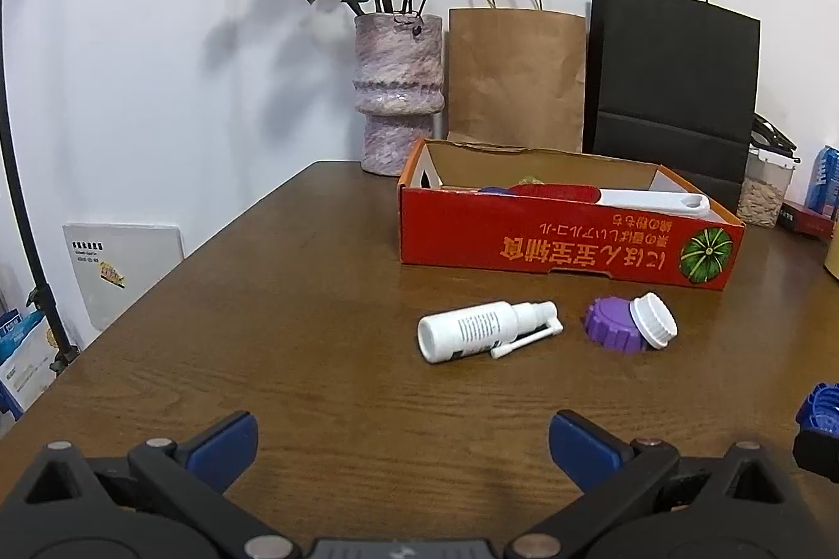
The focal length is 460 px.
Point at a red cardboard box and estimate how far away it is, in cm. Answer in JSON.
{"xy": [567, 248], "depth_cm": 37.3}
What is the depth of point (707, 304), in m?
0.352
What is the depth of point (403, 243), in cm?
39.0
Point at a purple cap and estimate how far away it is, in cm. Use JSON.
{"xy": [613, 328], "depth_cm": 29.0}
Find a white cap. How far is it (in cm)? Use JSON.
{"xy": [656, 320], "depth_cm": 27.9}
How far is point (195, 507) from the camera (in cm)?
6.7
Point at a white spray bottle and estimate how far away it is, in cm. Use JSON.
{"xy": [484, 331], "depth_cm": 27.6}
